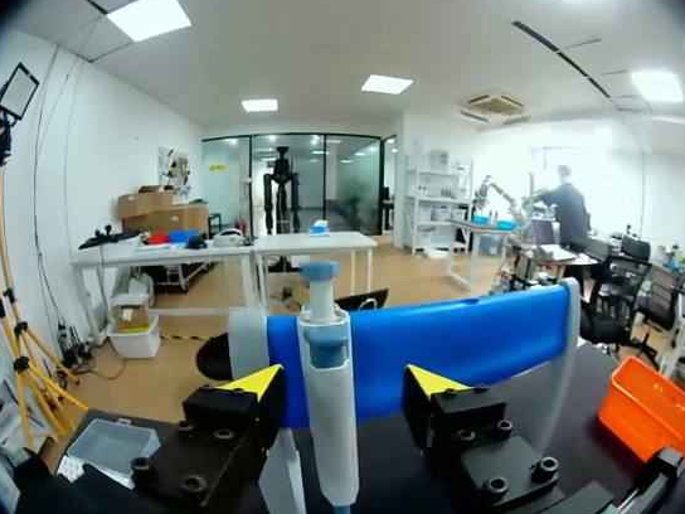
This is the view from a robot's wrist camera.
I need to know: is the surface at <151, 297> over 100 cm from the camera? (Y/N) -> Y
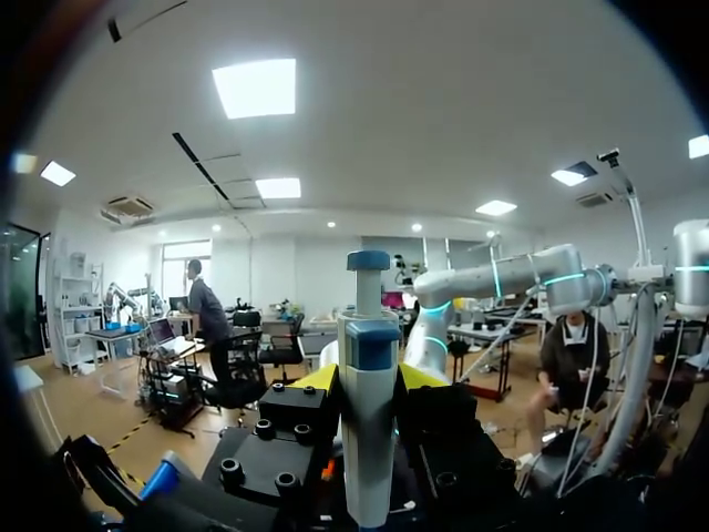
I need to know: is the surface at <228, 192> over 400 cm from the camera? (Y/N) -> N
